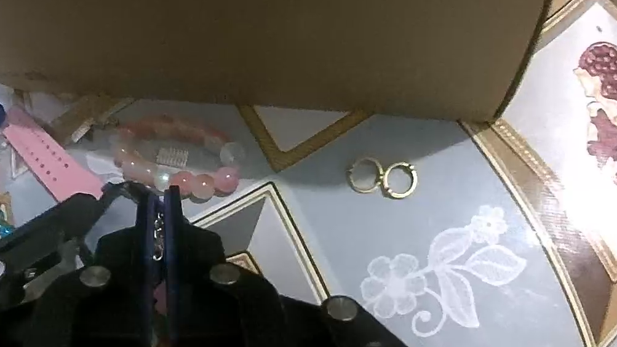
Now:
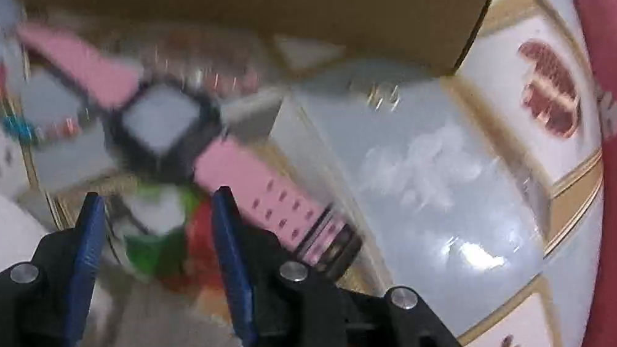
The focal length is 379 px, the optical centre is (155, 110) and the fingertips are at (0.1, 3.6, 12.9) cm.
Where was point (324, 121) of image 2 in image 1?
[318, 223]
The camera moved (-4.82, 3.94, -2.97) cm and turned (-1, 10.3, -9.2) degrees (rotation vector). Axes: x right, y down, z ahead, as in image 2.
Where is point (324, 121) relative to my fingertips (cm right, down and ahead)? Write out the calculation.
In image 1: (318, 223)
Lens distortion: too large to triangulate
Estimated depth ~ 15.9 cm
Right of the camera ~ 7.6 cm
Down from the camera ~ 0.5 cm
From the fingertips = (right, down, depth) - fingertips = (7.6, 0.5, 15.9) - (0.1, 3.6, 12.9) = (7.5, -3.1, 3.0) cm
Would the fingertips close on that exact spot? no
